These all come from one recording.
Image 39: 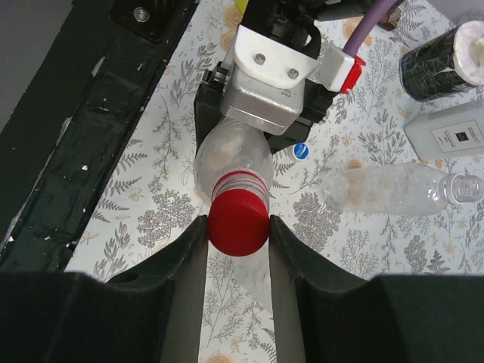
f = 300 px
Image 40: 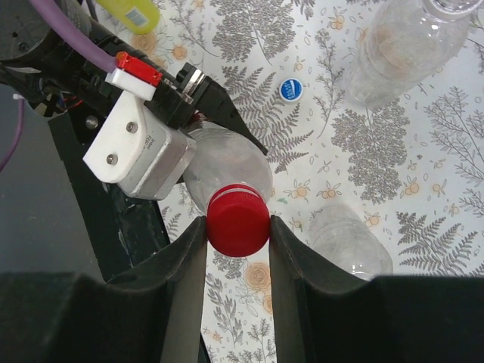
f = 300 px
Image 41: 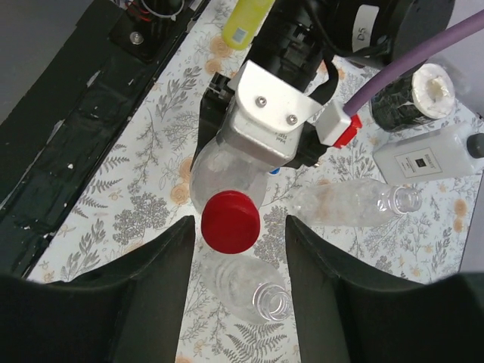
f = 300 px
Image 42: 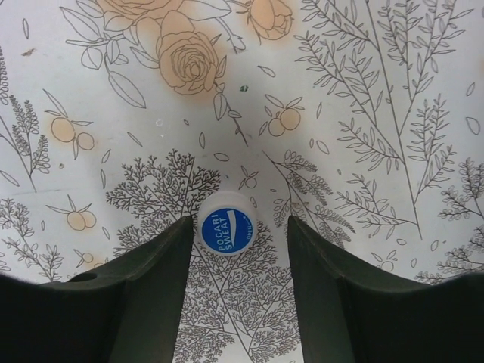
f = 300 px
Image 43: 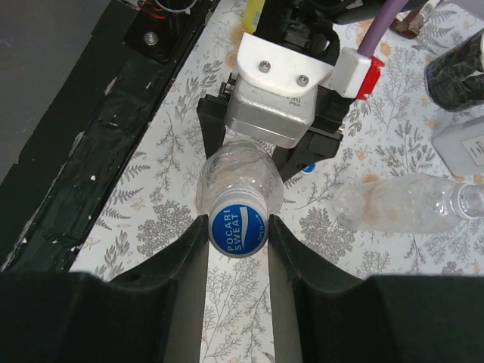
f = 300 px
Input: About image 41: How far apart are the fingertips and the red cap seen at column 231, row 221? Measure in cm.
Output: 0.5 cm
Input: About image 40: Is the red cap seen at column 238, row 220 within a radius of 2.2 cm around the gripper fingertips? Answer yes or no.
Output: yes
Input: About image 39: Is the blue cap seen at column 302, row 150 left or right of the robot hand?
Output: right
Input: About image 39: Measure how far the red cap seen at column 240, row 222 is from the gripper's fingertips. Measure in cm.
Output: 0.7 cm
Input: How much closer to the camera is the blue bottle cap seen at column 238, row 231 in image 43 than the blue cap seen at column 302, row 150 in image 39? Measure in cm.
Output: 31.0 cm
